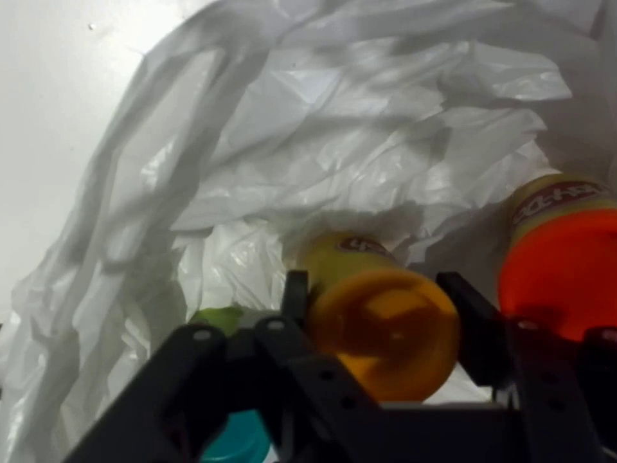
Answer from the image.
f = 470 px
- depth reading for pixel (492, 255): 18.9 centimetres.
- the orange-capped bottle seen at (385, 334) depth (from camera): 14.3 centimetres.
- measured depth of pixel (111, 206): 13.3 centimetres.
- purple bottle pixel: Not visible.
